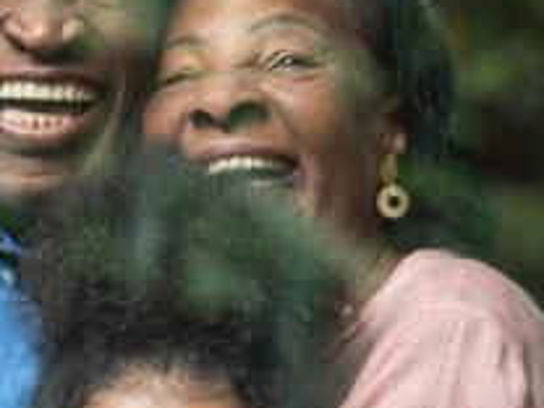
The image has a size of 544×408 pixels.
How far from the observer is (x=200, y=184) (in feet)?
7.42

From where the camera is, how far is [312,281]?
89.4 inches

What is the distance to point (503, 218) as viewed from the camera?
2.61 m

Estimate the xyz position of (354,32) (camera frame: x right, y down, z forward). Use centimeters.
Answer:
(9, -18, 236)

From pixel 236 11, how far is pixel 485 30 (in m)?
0.49

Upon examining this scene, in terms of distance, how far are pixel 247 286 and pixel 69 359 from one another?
0.19m

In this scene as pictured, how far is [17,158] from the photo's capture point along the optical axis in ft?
7.74

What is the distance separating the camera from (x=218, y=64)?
2288 millimetres

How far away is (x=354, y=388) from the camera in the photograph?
7.17 ft

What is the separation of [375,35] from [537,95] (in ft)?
1.37

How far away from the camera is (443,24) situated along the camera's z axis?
2.58 meters

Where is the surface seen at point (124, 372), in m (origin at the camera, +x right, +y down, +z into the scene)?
(-0.14, 0.16, 2.14)

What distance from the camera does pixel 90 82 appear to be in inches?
92.5

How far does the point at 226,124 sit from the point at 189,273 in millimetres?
165

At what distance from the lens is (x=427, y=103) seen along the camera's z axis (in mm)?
2460

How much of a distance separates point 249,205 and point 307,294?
109 millimetres

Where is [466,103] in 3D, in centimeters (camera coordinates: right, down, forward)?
(23, -12, 259)

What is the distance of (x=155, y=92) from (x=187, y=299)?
25cm
